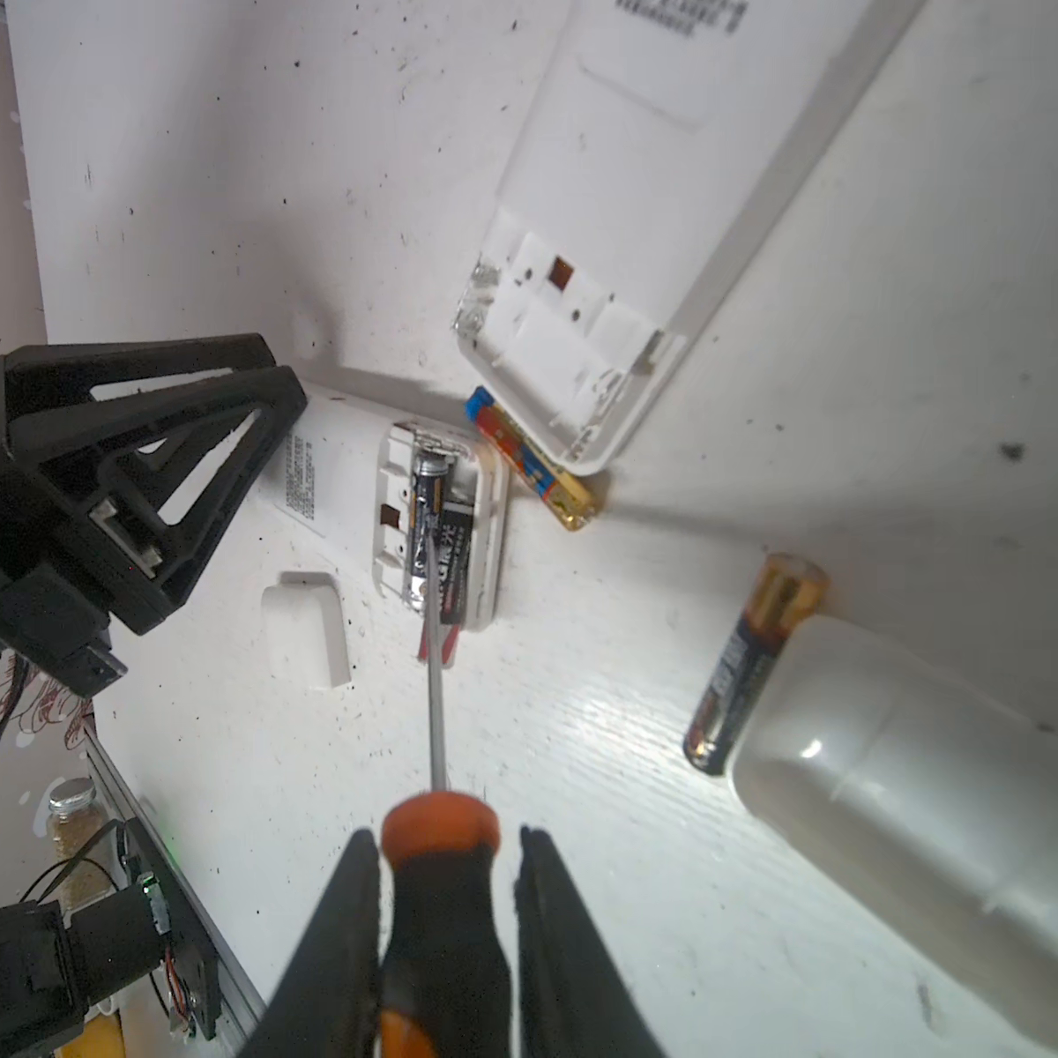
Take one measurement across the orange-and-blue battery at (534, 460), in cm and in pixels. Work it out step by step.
Actual size ≈ 4.3 cm
Opposite edges: (474, 393), (588, 521)
Size in the image = √((588 − 474)² + (521 − 393)²) = 171 px
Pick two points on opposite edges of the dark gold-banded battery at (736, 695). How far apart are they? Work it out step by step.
Actual size ≈ 4.3 cm
Opposite edges: (699, 770), (804, 560)
Size in the image = √((804 − 699)² + (770 − 560)²) = 235 px
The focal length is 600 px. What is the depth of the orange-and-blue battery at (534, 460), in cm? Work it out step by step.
Depth = focal length × actual size / size in the image = 600 × 4.3 / 171 = 15.1 cm
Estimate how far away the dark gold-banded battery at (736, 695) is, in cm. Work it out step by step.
Depth = focal length × actual size / size in the image = 600 × 4.3 / 235 = 11.0 cm
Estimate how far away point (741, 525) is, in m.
0.11
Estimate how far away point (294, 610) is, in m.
0.24
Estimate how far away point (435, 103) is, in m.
0.16
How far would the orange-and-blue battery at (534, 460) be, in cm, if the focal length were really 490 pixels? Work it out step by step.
Depth = focal length × actual size / size in the image = 490 × 4.3 / 171 = 12.3 cm
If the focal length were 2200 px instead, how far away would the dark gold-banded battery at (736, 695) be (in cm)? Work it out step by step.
Depth = focal length × actual size / size in the image = 2200 × 4.3 / 235 = 40.3 cm
